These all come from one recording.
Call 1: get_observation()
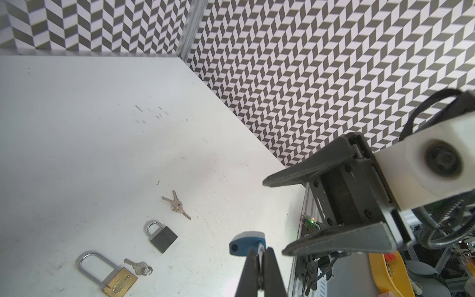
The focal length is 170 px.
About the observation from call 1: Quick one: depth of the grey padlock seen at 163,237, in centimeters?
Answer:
28.4 centimeters
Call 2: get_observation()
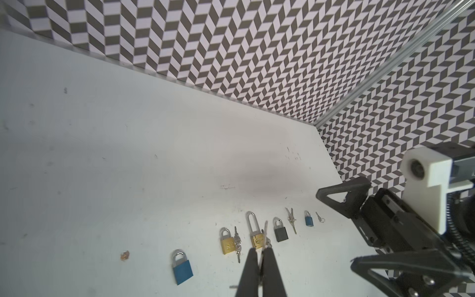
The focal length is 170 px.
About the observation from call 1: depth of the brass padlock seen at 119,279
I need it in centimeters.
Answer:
22.9 centimeters
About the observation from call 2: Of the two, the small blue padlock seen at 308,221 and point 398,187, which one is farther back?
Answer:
Point 398,187
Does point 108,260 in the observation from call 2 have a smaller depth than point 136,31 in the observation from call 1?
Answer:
Yes
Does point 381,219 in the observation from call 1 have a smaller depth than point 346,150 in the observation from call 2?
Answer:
Yes
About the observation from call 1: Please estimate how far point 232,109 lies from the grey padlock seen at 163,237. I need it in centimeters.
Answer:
56.7 centimeters
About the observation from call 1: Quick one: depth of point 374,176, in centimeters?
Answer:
13.5 centimeters
